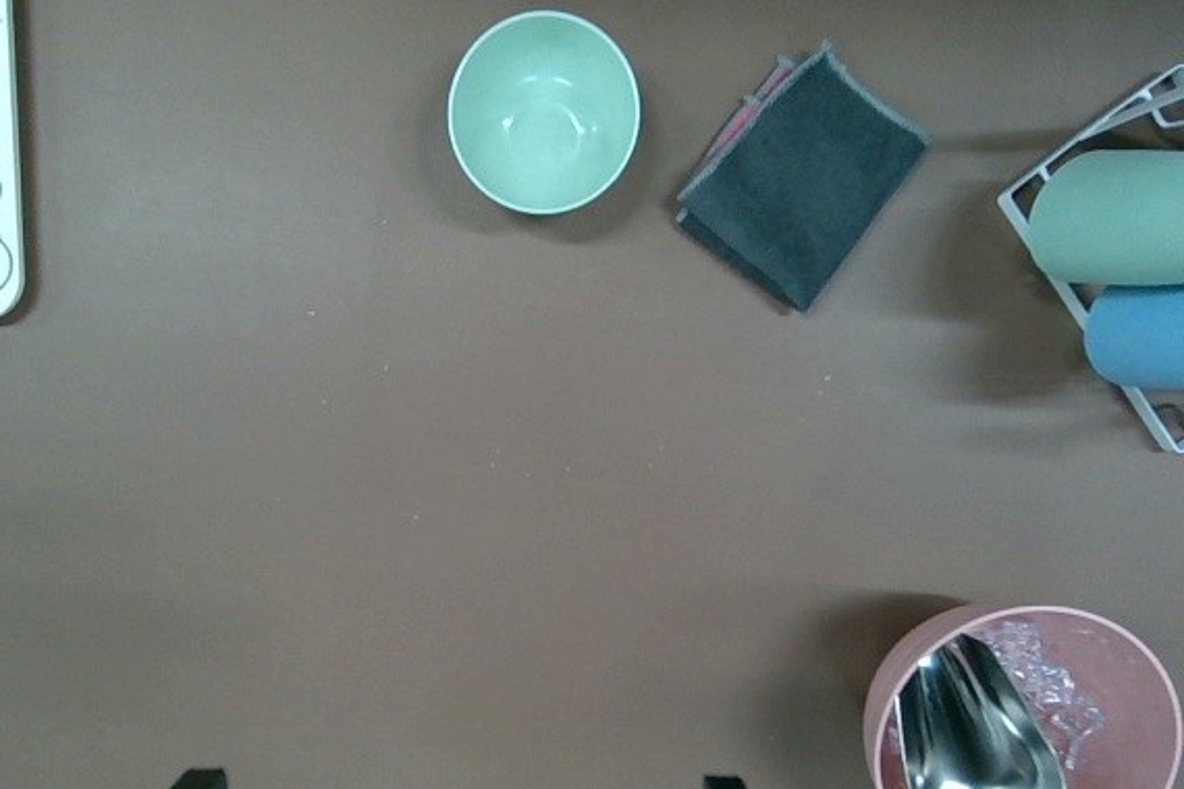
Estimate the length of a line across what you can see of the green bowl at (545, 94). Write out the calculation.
Physical span ≈ 12.1 cm
Edges: (449, 112), (638, 112)
Apparent span = 638 - 449 = 189 px
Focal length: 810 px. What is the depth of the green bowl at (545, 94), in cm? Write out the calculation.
Distance from the camera = focal length * physical span / apparent span = 810 * 12.1 / 189 = 51.9 cm
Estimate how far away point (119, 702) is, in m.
0.630
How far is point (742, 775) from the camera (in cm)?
62.5
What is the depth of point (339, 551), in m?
0.606
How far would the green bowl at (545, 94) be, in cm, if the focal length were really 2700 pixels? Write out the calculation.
Distance from the camera = focal length * physical span / apparent span = 2700 * 12.1 / 189 = 172.9 cm
